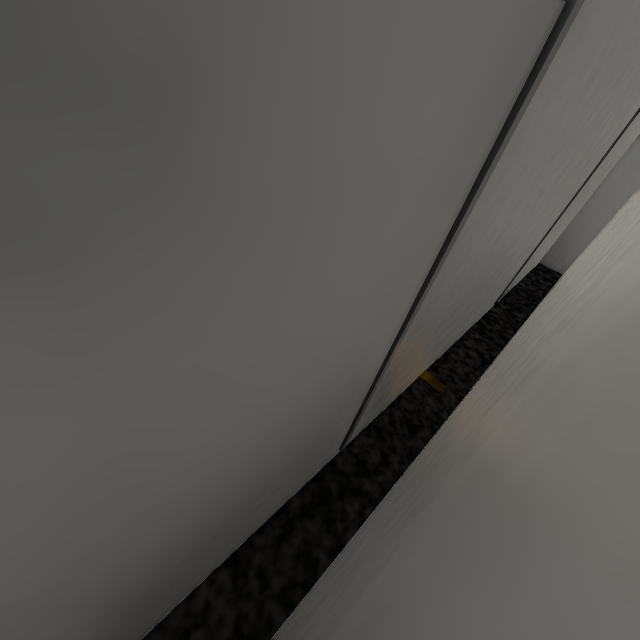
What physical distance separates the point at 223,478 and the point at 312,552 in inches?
28.76

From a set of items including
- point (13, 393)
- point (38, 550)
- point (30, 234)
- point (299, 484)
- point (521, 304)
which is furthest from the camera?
point (521, 304)

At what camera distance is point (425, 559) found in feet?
0.69

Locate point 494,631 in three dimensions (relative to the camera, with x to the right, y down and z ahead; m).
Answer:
(0.056, 0.100, 0.097)

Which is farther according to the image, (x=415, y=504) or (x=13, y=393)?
(x=415, y=504)

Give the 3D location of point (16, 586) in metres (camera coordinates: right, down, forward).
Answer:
(-0.320, 0.281, 0.319)

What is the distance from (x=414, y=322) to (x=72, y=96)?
0.83m

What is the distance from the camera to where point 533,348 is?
0.57m

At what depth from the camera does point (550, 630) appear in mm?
79

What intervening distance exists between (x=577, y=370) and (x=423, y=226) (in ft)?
1.11

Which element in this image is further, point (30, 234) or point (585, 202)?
point (585, 202)

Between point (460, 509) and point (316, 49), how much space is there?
34.0 cm

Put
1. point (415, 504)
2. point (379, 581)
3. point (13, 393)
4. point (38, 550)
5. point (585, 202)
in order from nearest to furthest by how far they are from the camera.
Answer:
1. point (13, 393)
2. point (379, 581)
3. point (38, 550)
4. point (415, 504)
5. point (585, 202)

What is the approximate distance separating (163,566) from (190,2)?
835mm

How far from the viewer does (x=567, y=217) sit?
7.798ft

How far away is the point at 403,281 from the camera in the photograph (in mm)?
597

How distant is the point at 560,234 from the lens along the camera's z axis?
298.3 cm

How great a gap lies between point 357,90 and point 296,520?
4.151 ft

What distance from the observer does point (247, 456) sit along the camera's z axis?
0.57 metres

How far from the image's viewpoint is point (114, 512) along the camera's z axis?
14.40 inches

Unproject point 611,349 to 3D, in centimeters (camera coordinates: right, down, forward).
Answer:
(18.9, 1.9, 19.6)

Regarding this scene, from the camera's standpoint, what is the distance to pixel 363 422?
51.84 inches

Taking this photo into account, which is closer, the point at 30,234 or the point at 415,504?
the point at 30,234
